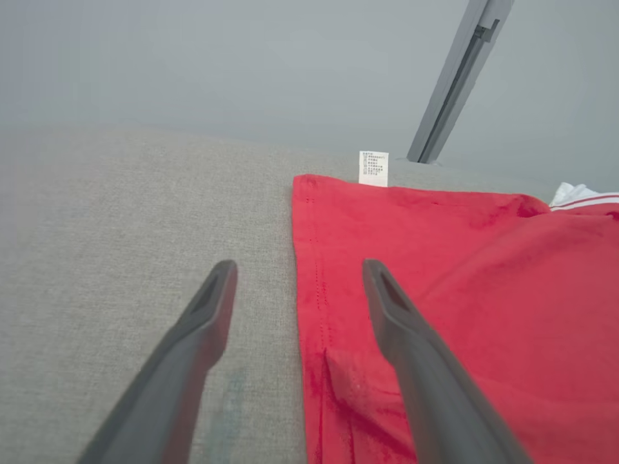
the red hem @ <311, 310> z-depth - 6.8 in
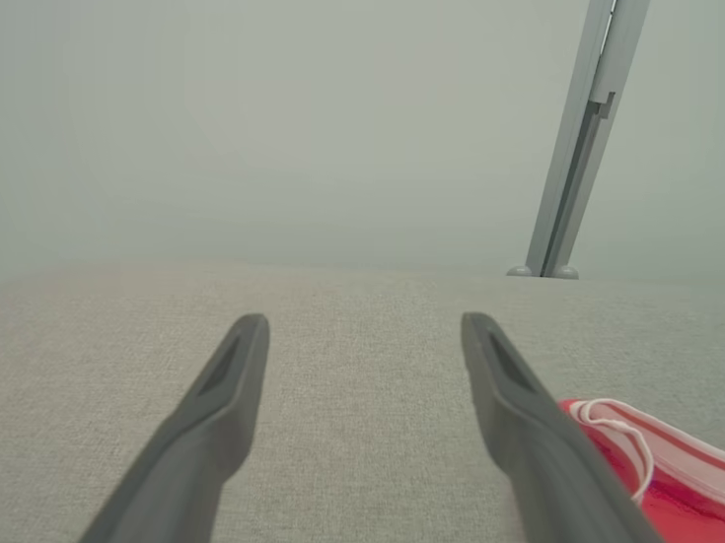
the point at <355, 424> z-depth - 10.5 in
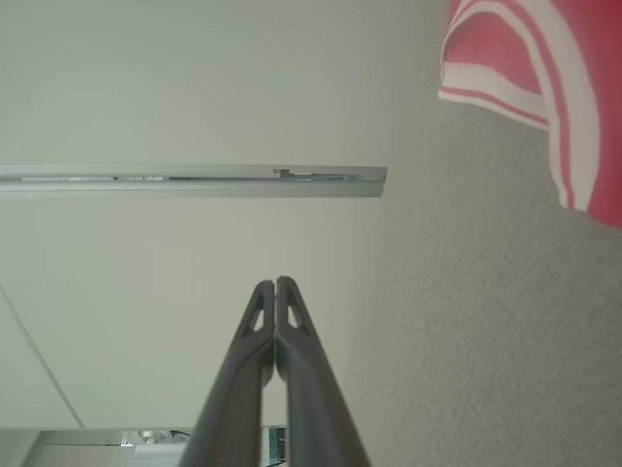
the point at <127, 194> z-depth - 26.5 in
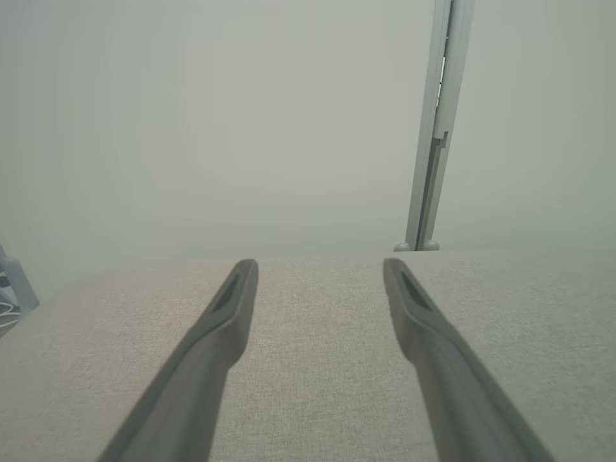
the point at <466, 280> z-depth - 14.5 in
